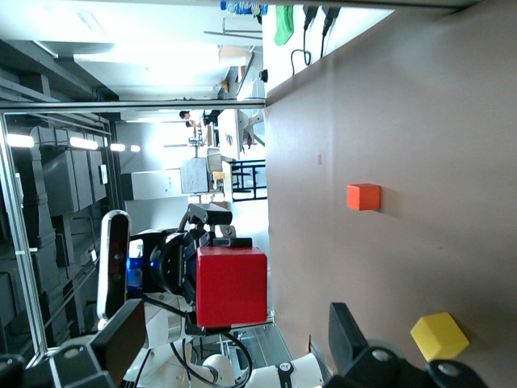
**How far in the gripper's pointing direction does the red block at column 232, row 274 lie beyond the fingertips?
a: 5.7 cm
b: 1.8 cm
c: 2.6 cm
d: 3.8 cm**
d

**How far laterally do the gripper fingers have to travel to be aligned with the red block at column 232, row 274?**
Left by 0.7 cm

